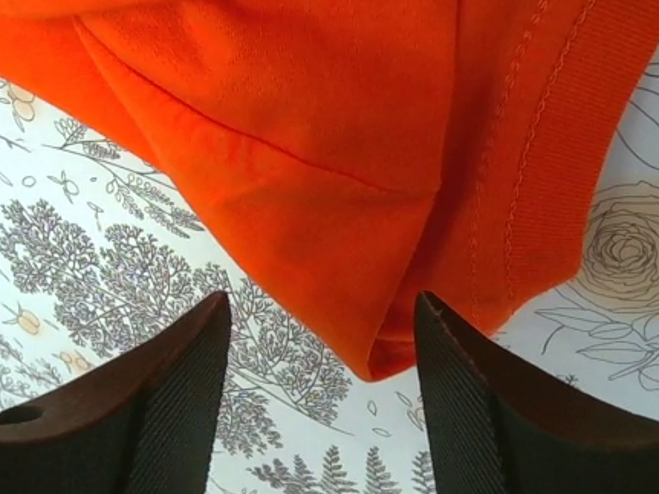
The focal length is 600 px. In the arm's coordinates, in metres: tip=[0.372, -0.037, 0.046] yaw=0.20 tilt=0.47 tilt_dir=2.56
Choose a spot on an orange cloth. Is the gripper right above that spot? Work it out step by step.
Orange cloth: at (378, 55)
Going straight down, the gripper lands at: (330, 287)
Error right in the picture: about 0.007 m
Error up in the picture: about 0.057 m
Picture right, in the arm's axes = (cos(yaw), sin(yaw)) = (cos(0.20), sin(0.20)) = (0.980, 0.199)
Picture up, in the arm's axes = (-sin(yaw), cos(yaw)) = (-0.199, 0.980)
Move = error right * picture right + error up * picture up = 0.007 * (0.980, 0.199) + 0.057 * (-0.199, 0.980) = (-0.004, 0.057) m
Target = tip + move = (0.372, -0.037) + (-0.004, 0.057) = (0.368, 0.020) m
Distance to move = sqrt((-0.004)^2 + 0.057^2) = 0.057 m
Lined up (within 0.02 m)? 0.057 >= 0.02, so no
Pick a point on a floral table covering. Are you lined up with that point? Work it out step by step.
Floral table covering: at (11, 251)
Going straight down, the gripper lands at: (330, 287)
Error right in the picture: about -0.151 m
Error up in the picture: about -0.043 m (measured parallel to the ground, though from here the point appears above the landing spot)
Picture right, in the arm's axes = (cos(yaw), sin(yaw)) = (cos(0.20), sin(0.20)) = (0.980, 0.199)
Picture up, in the arm's axes = (-sin(yaw), cos(yaw)) = (-0.199, 0.980)
Move = error right * picture right + error up * picture up = -0.151 * (0.980, 0.199) + (-0.043) * (-0.199, 0.980) = (-0.139, -0.072) m
Target = tip + move = (0.372, -0.037) + (-0.139, -0.072) = (0.233, -0.109) m
Distance to move = sqrt((-0.139)^2 + (-0.072)^2) = 0.157 m
Lined up (within 0.02 m)? 0.157 >= 0.02, so no
